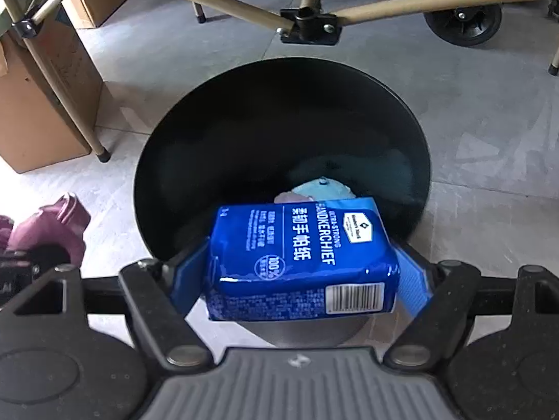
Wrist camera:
What is the longest measurement of the blue tissue pack located at (x=302, y=259), in m?

0.063

Between the blue tissue pack located at (x=302, y=259) and the black bin located at (x=282, y=113), which is nearer the lens?

blue tissue pack

distance from the blue tissue pack located at (x=302, y=259) to the black bin located at (x=282, y=113), in m?

0.273

